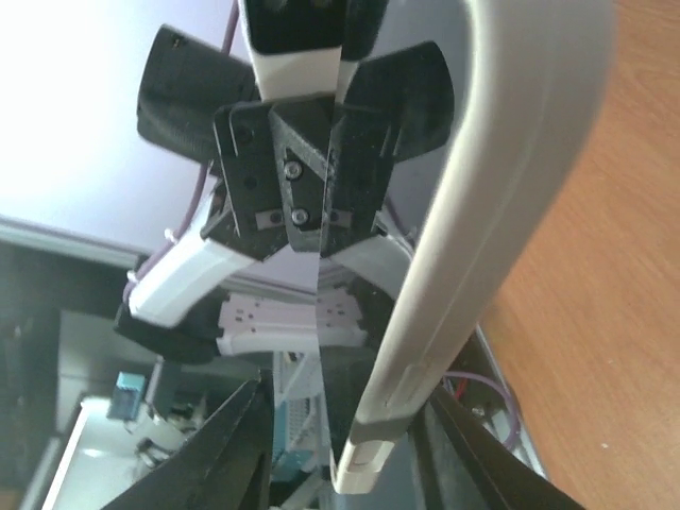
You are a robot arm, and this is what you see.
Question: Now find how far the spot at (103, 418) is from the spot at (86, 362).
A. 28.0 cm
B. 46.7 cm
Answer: B

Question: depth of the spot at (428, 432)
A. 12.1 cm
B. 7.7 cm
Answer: B

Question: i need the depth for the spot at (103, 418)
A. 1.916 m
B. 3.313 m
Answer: B

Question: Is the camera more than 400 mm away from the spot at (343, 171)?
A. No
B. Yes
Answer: A

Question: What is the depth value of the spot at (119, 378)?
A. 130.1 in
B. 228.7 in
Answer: A

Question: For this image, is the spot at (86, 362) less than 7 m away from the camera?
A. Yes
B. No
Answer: A

